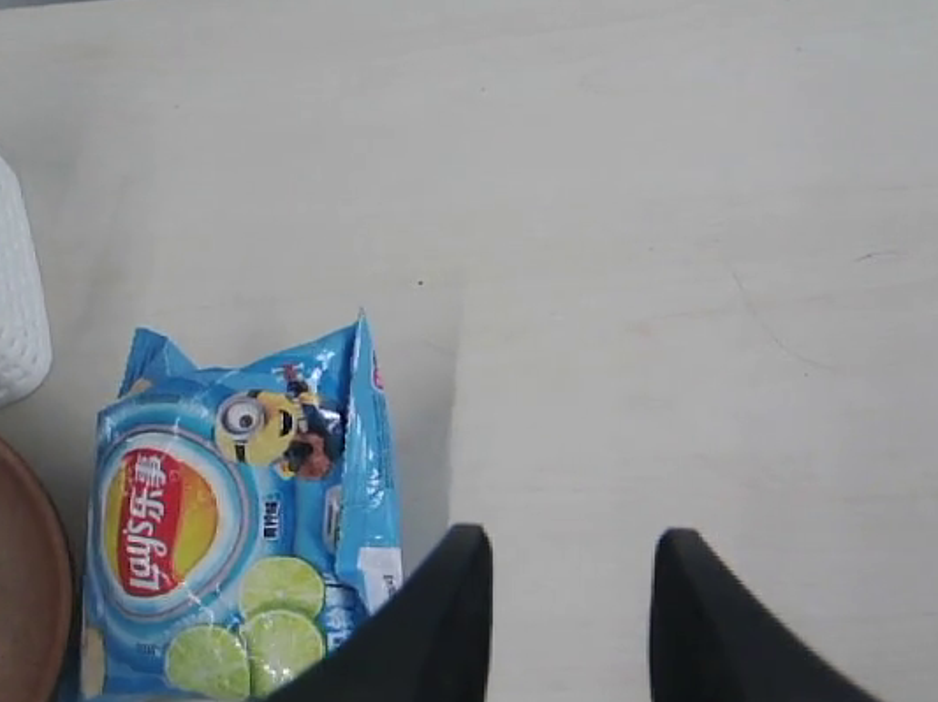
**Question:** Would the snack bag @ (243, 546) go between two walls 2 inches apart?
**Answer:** no

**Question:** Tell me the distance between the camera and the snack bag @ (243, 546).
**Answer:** 9.8 inches

